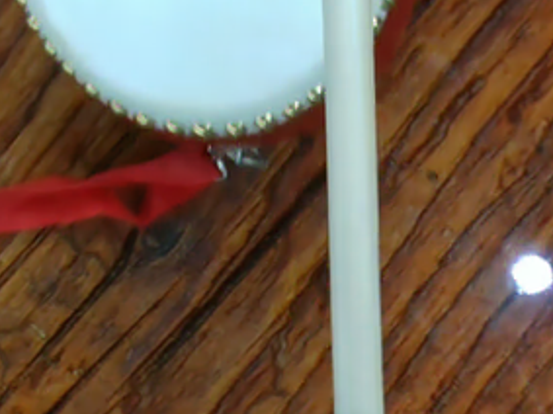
How much farther from the viewer is the surface at column 542, row 356 than the surface at column 288, row 34? Answer in a sentence.
How much farther the surface at column 542, row 356 is than the surface at column 288, row 34 from the camera: 12.7 centimetres.
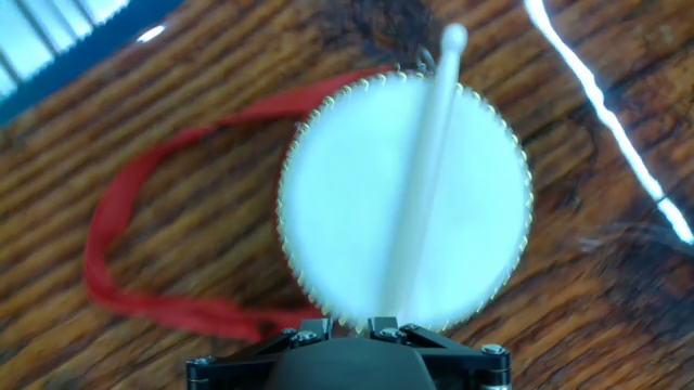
How much farther from the viewer is the surface at column 123, row 24 than the thin cream-white drumstick at column 426, row 172? Answer in a sentence.
How much farther the surface at column 123, row 24 is than the thin cream-white drumstick at column 426, row 172 from the camera: 10.8 centimetres.
